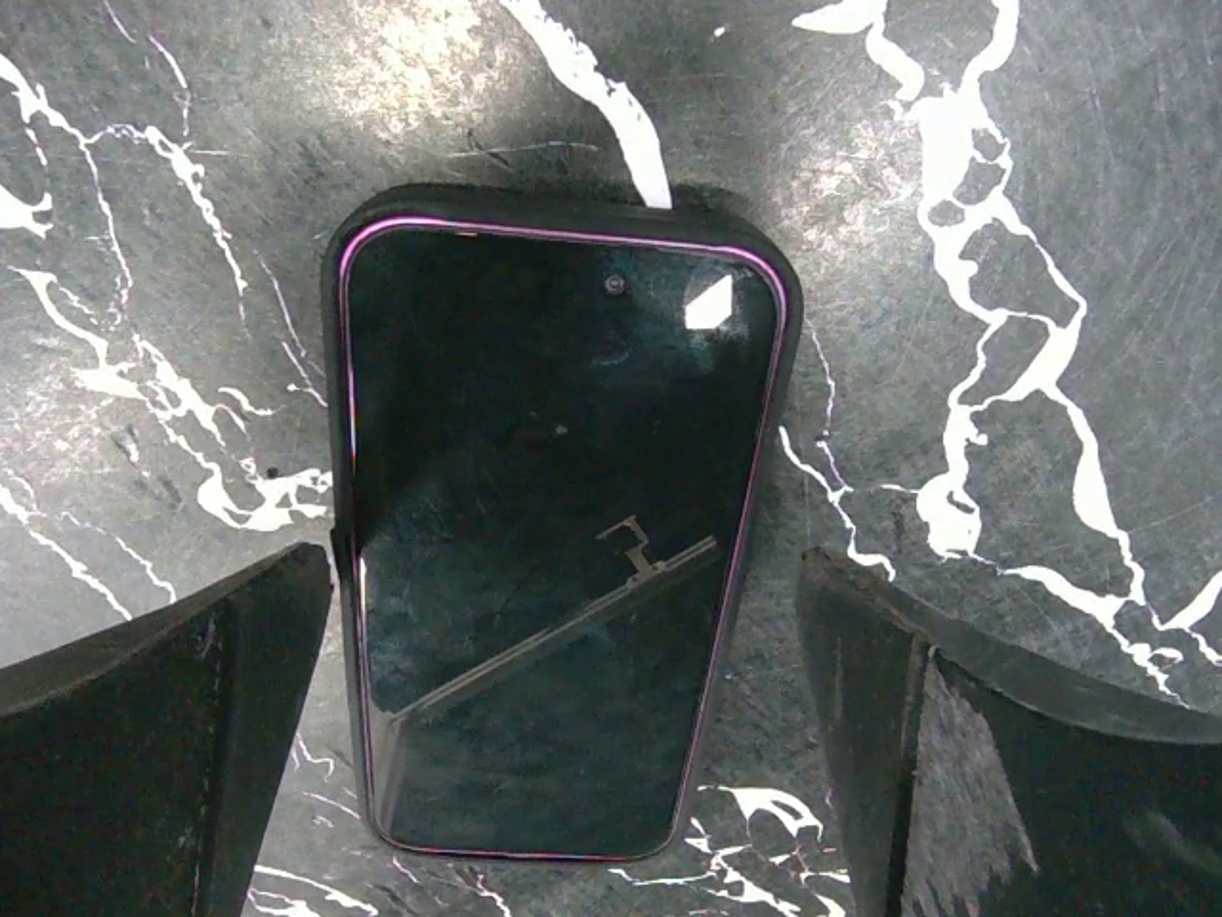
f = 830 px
Q1. Depth check: which is nearer the camera, the black phone case or the dark phone?
A1. black phone case

Q2. Would you mind estimating how wide the dark phone is? Measure in cm. Number only.
A2. 7.4

